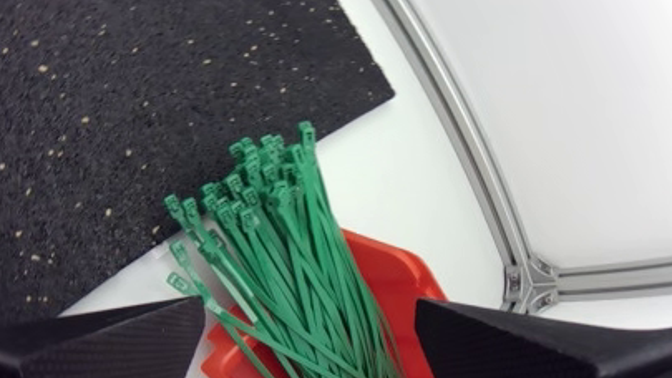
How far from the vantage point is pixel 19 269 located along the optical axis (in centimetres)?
18.3

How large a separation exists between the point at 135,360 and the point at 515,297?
574 mm

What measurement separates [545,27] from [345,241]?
370 millimetres

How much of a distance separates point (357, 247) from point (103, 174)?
0.632 feet

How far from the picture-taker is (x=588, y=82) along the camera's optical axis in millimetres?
382

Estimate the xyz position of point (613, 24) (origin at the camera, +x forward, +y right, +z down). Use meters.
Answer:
(0.323, 0.327, -0.198)

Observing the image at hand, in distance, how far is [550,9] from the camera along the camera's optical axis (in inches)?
14.60

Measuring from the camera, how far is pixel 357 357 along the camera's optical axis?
10.90 inches

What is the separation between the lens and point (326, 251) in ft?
0.818

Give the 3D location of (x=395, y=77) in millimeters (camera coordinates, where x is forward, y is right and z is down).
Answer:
(469, 78, -145)

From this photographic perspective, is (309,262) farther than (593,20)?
No

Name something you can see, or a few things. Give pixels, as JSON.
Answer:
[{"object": "ties", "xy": [289, 276]}]

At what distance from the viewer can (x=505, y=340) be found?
64 millimetres

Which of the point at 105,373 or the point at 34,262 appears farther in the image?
the point at 34,262

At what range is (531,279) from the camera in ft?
1.721

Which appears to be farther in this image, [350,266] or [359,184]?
[359,184]

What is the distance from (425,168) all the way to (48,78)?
41.8 centimetres

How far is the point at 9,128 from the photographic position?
19.2 centimetres
